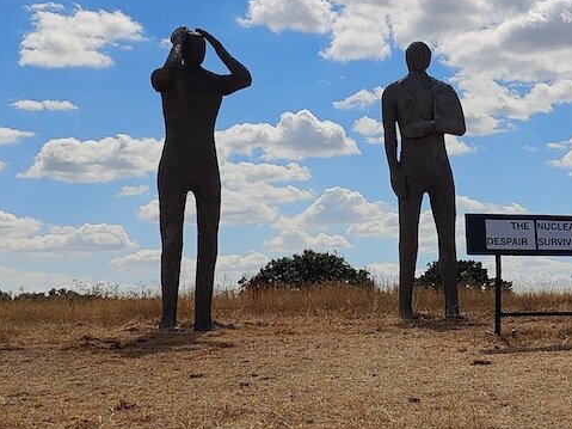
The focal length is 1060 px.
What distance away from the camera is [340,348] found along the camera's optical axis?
1069 centimetres

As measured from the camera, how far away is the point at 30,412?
7.66 metres

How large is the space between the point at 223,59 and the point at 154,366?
14.6 ft

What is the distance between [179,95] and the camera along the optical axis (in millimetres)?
12907

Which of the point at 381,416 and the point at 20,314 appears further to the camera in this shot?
the point at 20,314

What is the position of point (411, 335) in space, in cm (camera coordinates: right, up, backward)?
(143, -136, -1192)

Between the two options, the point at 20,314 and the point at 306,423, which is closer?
the point at 306,423

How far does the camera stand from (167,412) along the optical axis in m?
7.42

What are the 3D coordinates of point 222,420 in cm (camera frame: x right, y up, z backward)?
(-39, -134, -711)

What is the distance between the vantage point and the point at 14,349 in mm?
11374

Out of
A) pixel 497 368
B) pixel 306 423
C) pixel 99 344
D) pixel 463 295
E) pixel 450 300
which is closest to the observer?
pixel 306 423

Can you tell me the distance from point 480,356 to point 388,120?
5033 mm

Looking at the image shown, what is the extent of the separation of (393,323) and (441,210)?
1.69 metres

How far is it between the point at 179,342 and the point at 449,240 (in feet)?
14.1

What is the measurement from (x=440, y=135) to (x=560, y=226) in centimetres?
254

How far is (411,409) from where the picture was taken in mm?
7223

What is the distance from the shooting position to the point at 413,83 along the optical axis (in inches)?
558

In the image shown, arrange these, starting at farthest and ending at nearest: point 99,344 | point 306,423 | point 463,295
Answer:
point 463,295 → point 99,344 → point 306,423

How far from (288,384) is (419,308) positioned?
7.94 m

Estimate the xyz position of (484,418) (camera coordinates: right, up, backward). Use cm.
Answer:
(129, -132, -681)

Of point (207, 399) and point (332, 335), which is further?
point (332, 335)

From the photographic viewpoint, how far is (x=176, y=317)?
44.5 ft

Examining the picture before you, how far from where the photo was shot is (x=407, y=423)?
22.1ft
